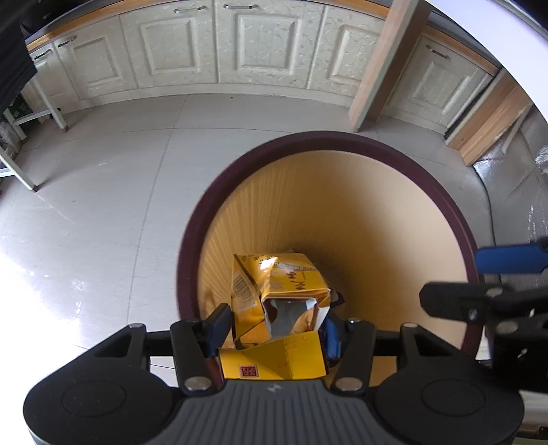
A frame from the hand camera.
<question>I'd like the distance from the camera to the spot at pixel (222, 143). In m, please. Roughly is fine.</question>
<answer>about 0.83 meters</answer>
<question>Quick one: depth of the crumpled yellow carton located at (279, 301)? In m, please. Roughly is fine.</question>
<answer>about 0.13 meters</answer>
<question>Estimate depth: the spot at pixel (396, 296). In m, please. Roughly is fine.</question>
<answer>about 0.30 meters</answer>
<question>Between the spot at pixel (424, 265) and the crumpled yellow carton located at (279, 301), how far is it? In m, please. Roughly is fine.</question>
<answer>about 0.20 meters</answer>
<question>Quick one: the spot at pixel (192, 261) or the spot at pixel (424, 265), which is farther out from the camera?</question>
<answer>the spot at pixel (424, 265)</answer>
